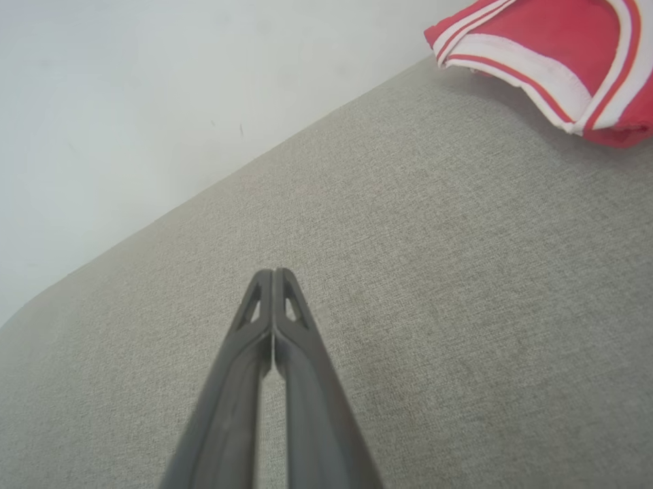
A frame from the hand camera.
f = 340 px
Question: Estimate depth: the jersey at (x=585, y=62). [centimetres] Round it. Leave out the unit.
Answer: 19

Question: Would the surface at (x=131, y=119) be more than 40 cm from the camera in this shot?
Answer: yes

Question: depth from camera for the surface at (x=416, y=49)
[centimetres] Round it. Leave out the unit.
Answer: 53

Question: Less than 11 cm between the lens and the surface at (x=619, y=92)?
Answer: no

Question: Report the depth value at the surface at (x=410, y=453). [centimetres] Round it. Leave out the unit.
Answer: 13

